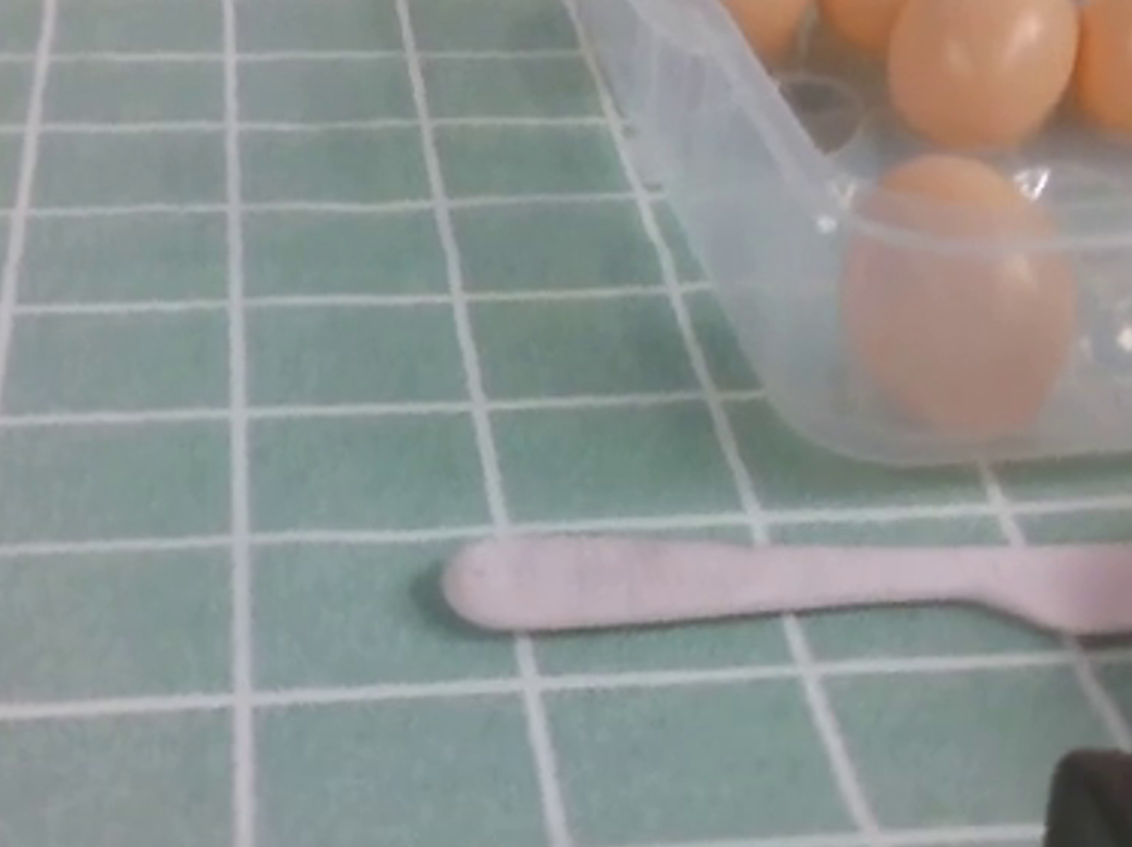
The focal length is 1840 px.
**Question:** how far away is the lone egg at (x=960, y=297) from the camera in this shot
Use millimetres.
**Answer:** 311 millimetres

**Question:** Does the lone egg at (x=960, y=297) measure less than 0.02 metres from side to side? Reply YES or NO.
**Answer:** NO

